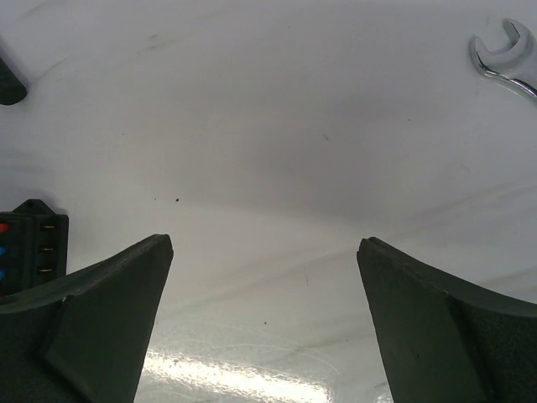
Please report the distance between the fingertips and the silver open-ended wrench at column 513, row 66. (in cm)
Approx. 19.4cm

